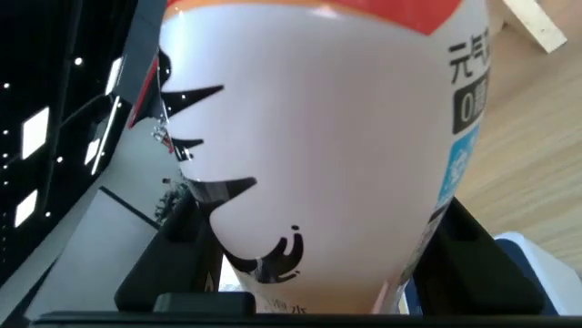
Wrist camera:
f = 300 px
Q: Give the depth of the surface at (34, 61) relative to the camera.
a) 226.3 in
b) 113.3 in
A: b
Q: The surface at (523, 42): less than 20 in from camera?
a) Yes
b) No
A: a
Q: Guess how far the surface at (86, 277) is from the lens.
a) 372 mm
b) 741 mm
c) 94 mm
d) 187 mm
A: b
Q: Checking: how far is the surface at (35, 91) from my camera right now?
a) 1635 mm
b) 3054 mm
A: b
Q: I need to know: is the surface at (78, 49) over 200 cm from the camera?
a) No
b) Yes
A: b
